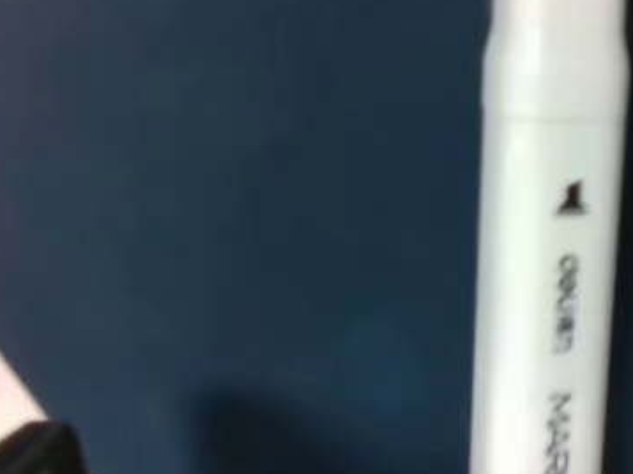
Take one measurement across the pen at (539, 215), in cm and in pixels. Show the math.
Physical size ≈ 1.6 cm
Opposite edges: (479, 213), (619, 218)
Size in the image = √((619 - 479)² + (218 - 213)²) = 140 px
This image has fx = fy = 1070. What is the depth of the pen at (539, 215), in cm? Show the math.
Depth = focal length · physical size / size in the image = 1070 · 1.6 / 140 = 12.2 cm
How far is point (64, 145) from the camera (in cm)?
13.9
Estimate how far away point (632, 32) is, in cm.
13.2
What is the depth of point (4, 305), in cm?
14.5
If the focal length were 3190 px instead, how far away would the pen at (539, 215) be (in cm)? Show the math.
Depth = focal length · physical size / size in the image = 3190 · 1.6 / 140 = 36.5 cm
